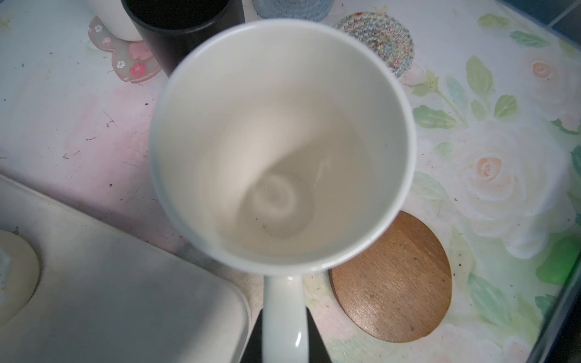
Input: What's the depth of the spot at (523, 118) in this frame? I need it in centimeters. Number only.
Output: 23.1
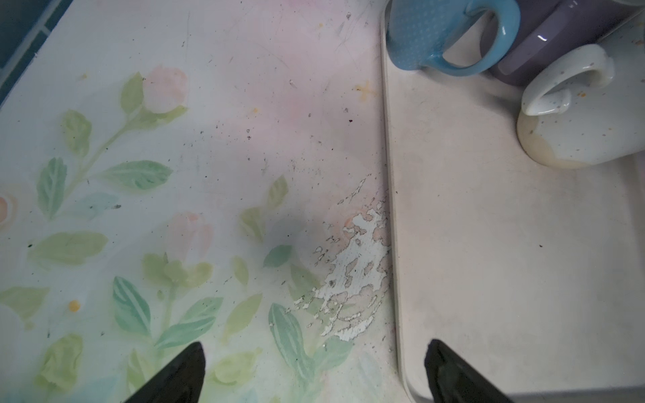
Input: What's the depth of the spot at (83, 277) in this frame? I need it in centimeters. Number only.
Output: 17.9
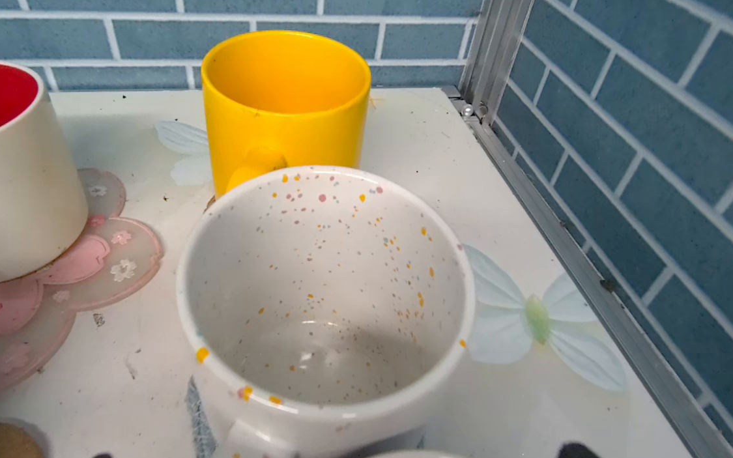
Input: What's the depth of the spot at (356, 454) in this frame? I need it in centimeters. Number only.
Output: 11.5
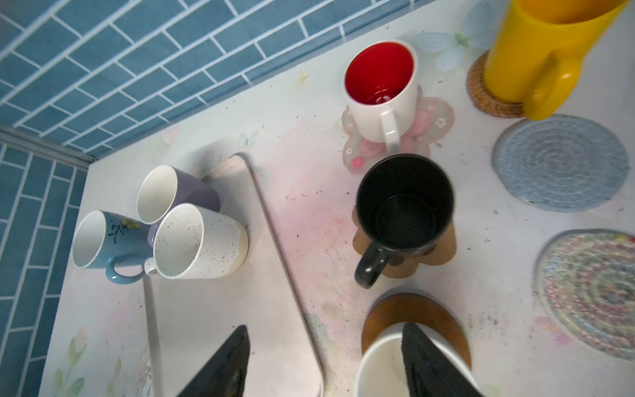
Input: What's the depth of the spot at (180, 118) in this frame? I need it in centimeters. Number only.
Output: 56.2
